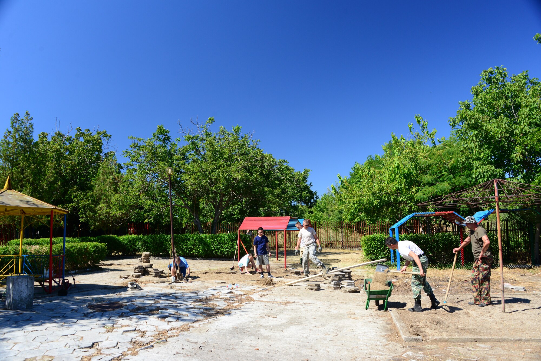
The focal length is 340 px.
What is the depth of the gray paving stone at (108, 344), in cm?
517.2
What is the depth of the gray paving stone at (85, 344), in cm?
512.5
